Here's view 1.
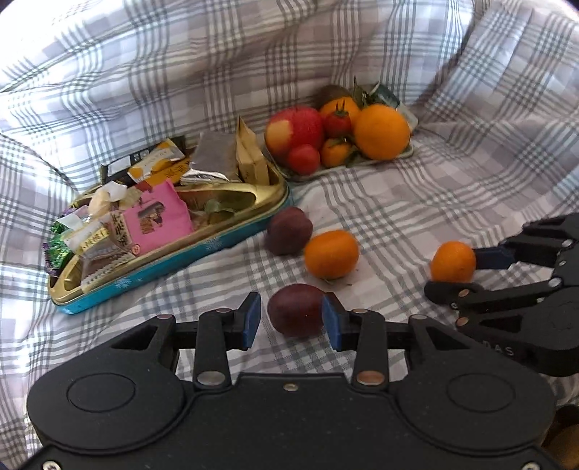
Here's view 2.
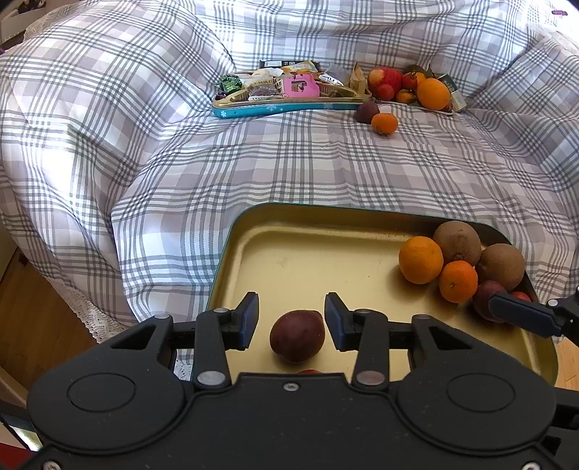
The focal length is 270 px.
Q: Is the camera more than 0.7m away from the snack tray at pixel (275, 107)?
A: no
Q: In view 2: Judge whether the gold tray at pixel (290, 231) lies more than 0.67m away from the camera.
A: no
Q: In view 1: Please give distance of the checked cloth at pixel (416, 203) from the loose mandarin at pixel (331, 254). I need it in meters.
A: 0.128m
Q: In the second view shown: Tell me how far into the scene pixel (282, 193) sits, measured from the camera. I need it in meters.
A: 0.297m
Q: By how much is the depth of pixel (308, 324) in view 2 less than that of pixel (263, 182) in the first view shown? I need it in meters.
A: 0.093m
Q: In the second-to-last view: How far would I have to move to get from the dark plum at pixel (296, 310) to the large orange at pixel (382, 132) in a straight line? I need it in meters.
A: 0.217m
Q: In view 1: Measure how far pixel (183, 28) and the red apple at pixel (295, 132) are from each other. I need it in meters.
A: 0.218m
